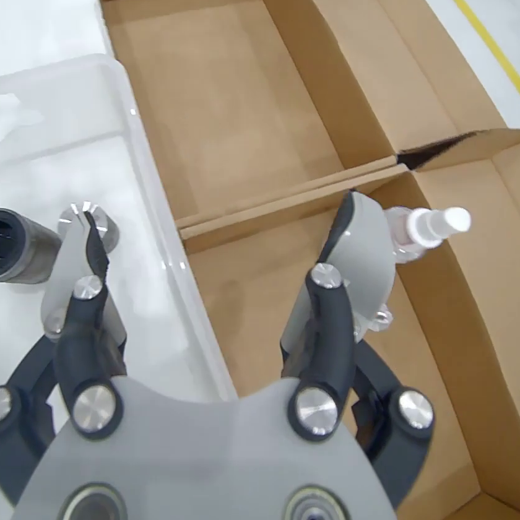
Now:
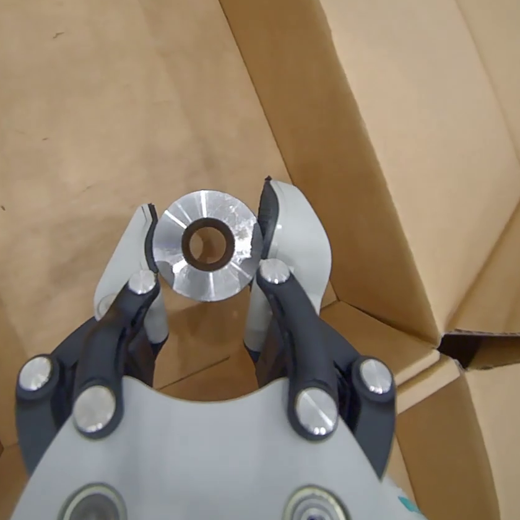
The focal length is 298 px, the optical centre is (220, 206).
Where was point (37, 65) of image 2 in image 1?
[203, 63]
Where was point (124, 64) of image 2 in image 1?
[241, 66]
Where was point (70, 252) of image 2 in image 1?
[214, 141]
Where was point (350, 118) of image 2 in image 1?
[347, 75]
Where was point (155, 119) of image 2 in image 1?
[255, 90]
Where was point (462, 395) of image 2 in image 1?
[413, 192]
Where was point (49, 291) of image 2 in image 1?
[203, 157]
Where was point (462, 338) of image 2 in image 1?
[406, 160]
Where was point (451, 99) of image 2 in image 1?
[398, 83]
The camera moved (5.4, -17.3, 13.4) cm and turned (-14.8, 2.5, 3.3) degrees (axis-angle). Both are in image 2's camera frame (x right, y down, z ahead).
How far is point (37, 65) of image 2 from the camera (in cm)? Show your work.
In image 1: (203, 63)
Lens distortion: small
Corrected for the turn = (203, 63) rotated by (14.8, -2.5, -3.3) degrees = (173, -47)
Parallax in x = 173 - 37 = 136 px
Pixels from centre = 173 - 220 = -47 px
Depth = (focal length × move right - pixels from centre × move ahead) / parallax = (298 × 5.4 - (-47) × 13.4) / 136 = (1609.2 - (-629.8)) / 136 = 2239 / 136 = 16.5 cm
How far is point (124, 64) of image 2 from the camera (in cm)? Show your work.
In image 1: (241, 66)
Lens distortion: small
Corrected for the turn = (241, 66) rotated by (14.8, -2.5, -3.3) degrees = (218, -44)
Parallax in y = -44 - 64 = -108 px
Pixels from centre = -44 - 206 = -250 px
Depth = (focal length × move down - pixels from centre × move ahead) / parallax = (298 × (-17.3) - (-250) × 13.4) / (-108) = (-5155.4 - (-3350)) / (-108) = -1805.4 / (-108) = 16.7 cm
